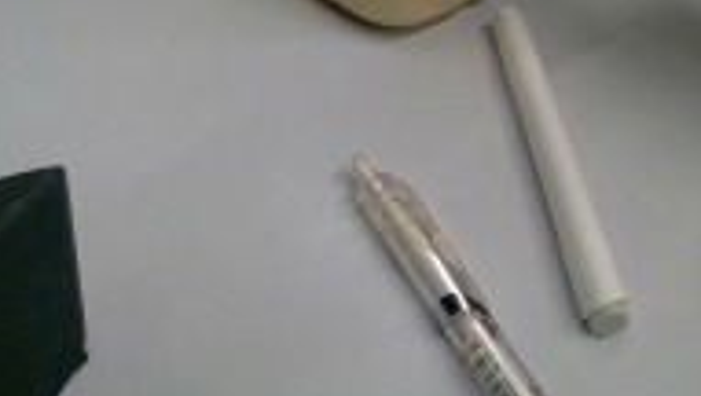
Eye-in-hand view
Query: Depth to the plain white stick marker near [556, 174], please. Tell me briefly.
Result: Maybe 237 mm.
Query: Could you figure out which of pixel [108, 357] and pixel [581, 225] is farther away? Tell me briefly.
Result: Pixel [581, 225].
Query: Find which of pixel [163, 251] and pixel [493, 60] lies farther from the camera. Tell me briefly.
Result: Pixel [493, 60] is further away.
